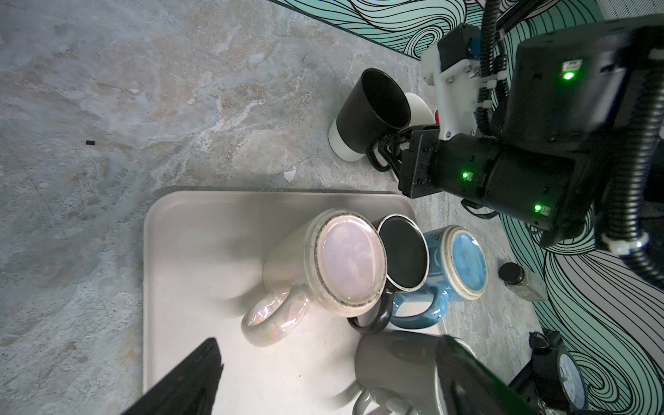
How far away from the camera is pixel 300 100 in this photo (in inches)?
15.03

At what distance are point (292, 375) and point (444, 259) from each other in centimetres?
20.7

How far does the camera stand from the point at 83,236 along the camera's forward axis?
0.20 meters

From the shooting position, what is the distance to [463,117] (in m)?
0.23

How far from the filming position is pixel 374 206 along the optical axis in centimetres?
38.6

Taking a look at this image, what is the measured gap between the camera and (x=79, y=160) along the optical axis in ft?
0.70

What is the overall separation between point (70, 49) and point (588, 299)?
3.180 ft

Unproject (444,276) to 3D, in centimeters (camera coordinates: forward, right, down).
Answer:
(26.4, 13.3, 6.8)

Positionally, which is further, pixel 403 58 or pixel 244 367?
pixel 403 58

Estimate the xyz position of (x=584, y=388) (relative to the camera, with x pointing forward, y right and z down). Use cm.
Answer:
(49.8, 55.4, 35.5)

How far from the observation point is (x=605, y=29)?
133 mm

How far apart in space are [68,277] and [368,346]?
30.1 centimetres

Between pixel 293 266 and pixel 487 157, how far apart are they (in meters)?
0.19

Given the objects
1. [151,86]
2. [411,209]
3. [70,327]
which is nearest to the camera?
[70,327]

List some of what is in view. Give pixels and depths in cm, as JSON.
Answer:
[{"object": "tabletop", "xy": [144, 90], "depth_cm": 26.6}, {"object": "two-tone mug", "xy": [366, 110], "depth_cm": 30.5}]

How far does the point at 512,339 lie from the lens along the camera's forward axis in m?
0.48

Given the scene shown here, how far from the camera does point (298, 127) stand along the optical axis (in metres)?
0.36
